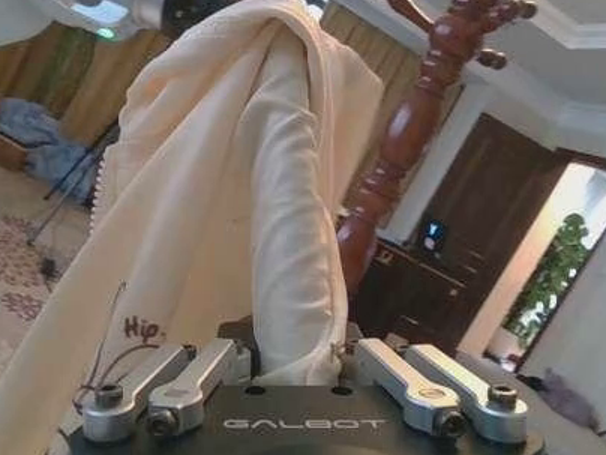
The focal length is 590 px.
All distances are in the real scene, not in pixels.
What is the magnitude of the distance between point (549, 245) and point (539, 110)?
1208 millimetres

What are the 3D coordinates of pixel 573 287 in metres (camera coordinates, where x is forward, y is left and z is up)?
(4.435, -1.953, -0.430)

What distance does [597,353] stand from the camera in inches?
160.00

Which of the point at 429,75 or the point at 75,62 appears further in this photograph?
the point at 75,62

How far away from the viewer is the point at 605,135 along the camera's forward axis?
15.705ft

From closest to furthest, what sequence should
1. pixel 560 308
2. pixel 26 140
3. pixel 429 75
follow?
pixel 429 75 < pixel 26 140 < pixel 560 308

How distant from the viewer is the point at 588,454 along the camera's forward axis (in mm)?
3191

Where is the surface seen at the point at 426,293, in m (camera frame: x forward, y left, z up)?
(3.822, -0.776, -0.415)

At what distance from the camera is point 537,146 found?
508.8cm

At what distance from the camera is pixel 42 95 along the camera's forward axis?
4275 mm

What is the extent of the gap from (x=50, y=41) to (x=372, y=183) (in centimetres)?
400.0

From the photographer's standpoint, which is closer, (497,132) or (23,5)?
(23,5)

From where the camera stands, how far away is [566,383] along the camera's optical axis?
4.164 meters

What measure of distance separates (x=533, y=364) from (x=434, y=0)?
2781mm

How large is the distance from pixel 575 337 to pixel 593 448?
1.072m

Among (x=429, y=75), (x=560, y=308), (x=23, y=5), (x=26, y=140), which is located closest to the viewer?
(x=23, y=5)

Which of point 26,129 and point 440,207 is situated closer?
point 26,129

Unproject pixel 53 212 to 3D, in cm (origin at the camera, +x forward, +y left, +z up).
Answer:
(322.6, 141.7, 8.4)

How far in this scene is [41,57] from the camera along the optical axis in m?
4.197

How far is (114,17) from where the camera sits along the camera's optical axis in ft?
1.642

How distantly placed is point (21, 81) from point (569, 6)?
12.466 ft

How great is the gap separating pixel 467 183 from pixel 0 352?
13.199 feet

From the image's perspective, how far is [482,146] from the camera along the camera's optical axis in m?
4.982
